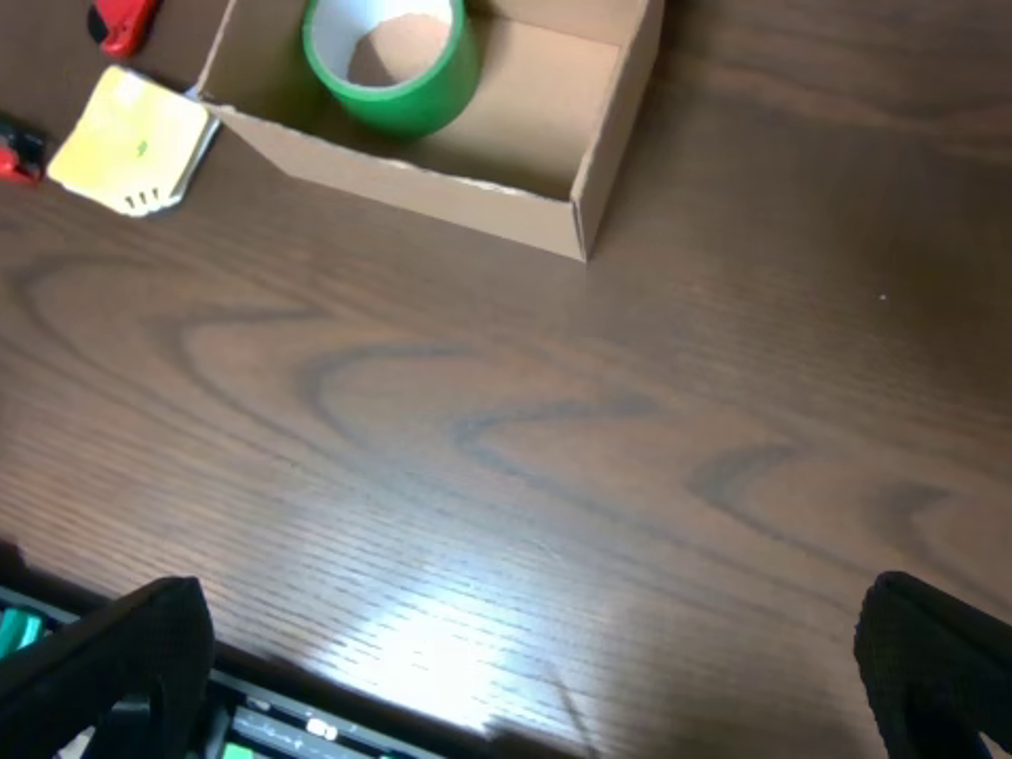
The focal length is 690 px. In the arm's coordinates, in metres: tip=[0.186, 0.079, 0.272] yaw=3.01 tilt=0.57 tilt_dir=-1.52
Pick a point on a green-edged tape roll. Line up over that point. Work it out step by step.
Green-edged tape roll: at (412, 106)
Where the gripper would land: (593, 507)
Offset right in the picture ~ -0.093 m
Offset up in the picture ~ 0.213 m
Picture right, in the arm's axes = (cos(yaw), sin(yaw)) = (cos(3.01), sin(3.01)) = (-0.991, 0.131)
Picture up, in the arm's axes = (-sin(yaw), cos(yaw)) = (-0.131, -0.991)
Move = offset right * picture right + offset up * picture up = -0.093 * (-0.991, 0.131) + 0.213 * (-0.131, -0.991) = (0.064, -0.223) m
New position = tip + move = (0.186, 0.079) + (0.064, -0.223) = (0.250, -0.144) m
Length of the move = sqrt(0.064**2 + (-0.223)**2) = 0.232 m
Lined up already (within 0.02 m)? 0.232 >= 0.02, so no
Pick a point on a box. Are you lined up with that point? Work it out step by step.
Box: at (504, 165)
Where the gripper would land: (593, 507)
Offset right in the picture ~ -0.049 m
Offset up in the picture ~ 0.196 m
Picture right, in the arm's axes = (cos(yaw), sin(yaw)) = (cos(3.01), sin(3.01)) = (-0.991, 0.131)
Picture up, in the arm's axes = (-sin(yaw), cos(yaw)) = (-0.131, -0.991)
Move = offset right * picture right + offset up * picture up = -0.049 * (-0.991, 0.131) + 0.196 * (-0.131, -0.991) = (0.023, -0.201) m
New position = tip + move = (0.186, 0.079) + (0.023, -0.201) = (0.209, -0.122) m
Length of the move = sqrt(0.023**2 + (-0.201)**2) = 0.202 m
Lined up (within 0.02 m)? 0.202 >= 0.02, so no
